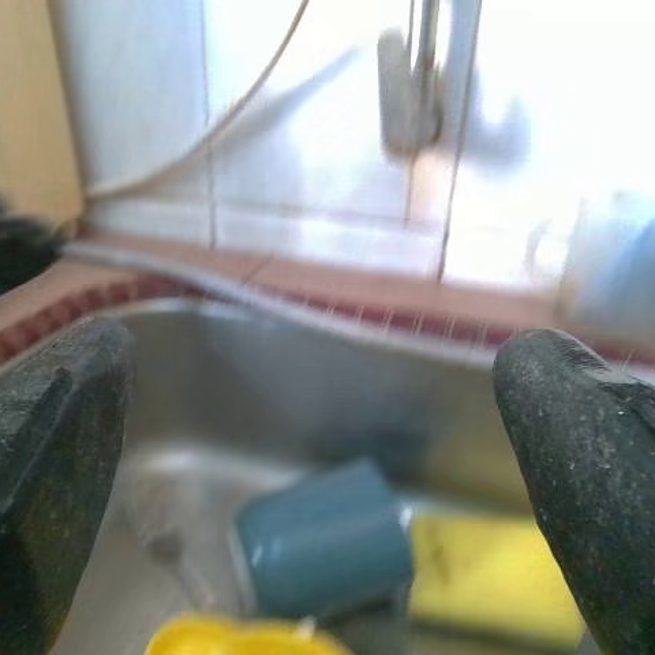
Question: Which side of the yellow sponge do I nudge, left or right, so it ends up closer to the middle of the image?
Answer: Right.

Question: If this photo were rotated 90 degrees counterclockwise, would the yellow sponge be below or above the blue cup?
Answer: Above.

